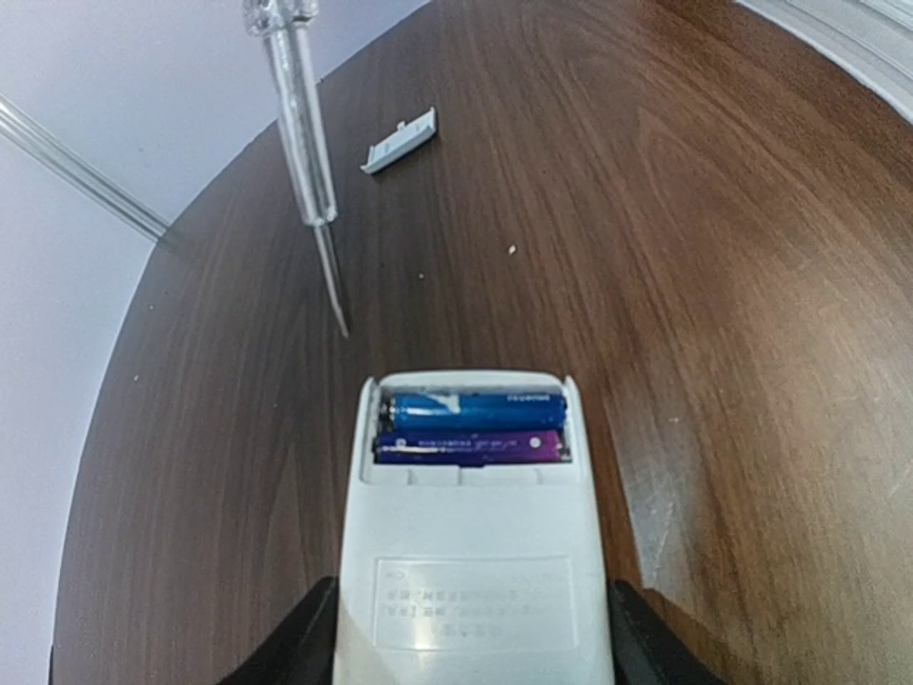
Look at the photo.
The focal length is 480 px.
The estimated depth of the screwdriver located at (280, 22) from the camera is 2.4 inches.
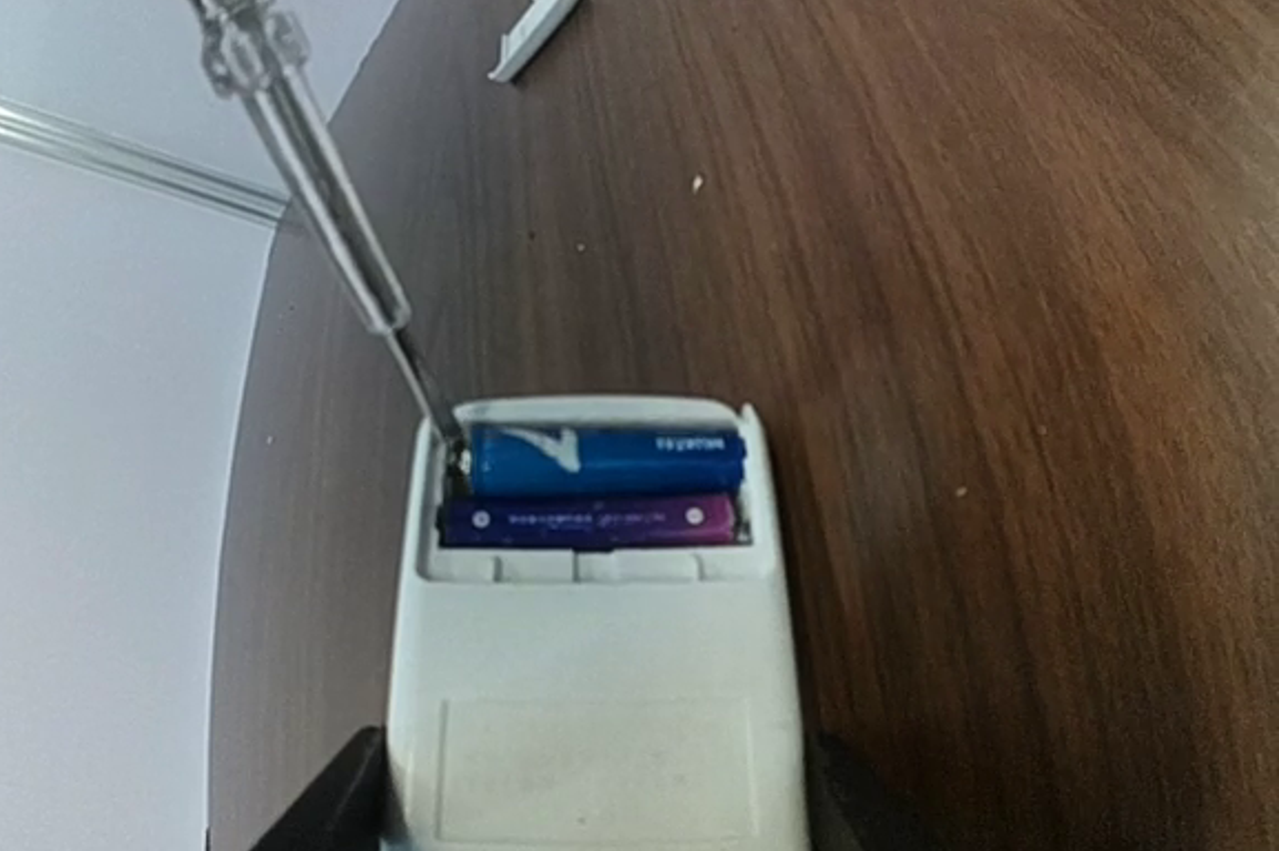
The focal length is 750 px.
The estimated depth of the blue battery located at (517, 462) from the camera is 4.3 inches.
